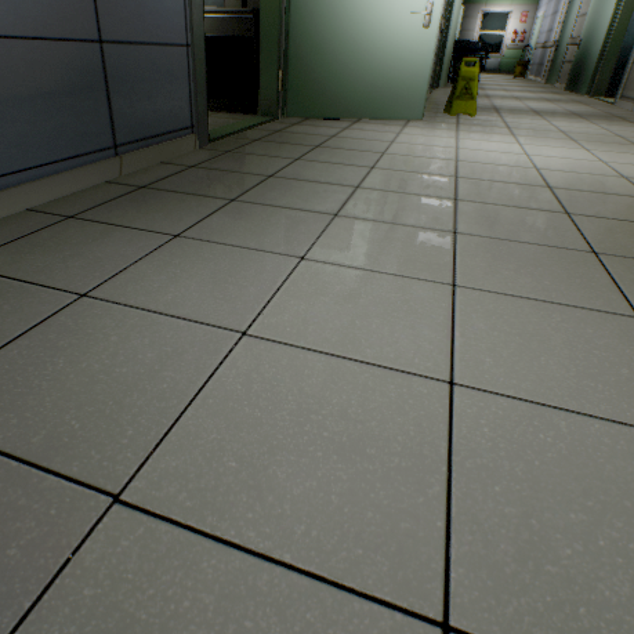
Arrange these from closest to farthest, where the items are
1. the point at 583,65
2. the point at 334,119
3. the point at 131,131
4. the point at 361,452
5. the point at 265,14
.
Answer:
the point at 361,452 < the point at 131,131 < the point at 265,14 < the point at 334,119 < the point at 583,65

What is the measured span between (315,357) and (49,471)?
1.90ft

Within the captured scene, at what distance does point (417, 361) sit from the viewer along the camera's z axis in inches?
42.4

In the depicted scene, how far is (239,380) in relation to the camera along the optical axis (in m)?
0.96

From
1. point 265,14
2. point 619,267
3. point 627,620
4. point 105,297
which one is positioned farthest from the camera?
point 265,14

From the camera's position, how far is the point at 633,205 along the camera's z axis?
236cm

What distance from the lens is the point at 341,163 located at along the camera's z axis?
9.26 ft

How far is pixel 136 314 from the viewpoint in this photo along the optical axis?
115 centimetres

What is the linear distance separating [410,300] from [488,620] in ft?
2.75

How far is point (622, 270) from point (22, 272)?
1998 mm

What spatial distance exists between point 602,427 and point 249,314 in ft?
2.69

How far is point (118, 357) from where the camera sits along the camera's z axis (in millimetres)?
991

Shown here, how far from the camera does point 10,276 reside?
1.26m

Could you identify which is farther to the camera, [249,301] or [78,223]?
[78,223]

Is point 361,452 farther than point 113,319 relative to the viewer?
No

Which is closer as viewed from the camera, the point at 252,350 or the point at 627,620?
the point at 627,620

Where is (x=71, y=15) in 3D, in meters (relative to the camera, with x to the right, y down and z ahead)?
(-1.08, -1.32, 1.77)

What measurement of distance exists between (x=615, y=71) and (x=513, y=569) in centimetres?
1126

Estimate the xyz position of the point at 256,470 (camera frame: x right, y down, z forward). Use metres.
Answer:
(-0.11, 0.26, 0.77)

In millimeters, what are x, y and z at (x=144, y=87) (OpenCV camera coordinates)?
(-976, -1294, 2332)

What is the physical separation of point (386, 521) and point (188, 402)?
0.43 metres

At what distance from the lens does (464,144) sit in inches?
144

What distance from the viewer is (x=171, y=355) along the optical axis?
1.01m
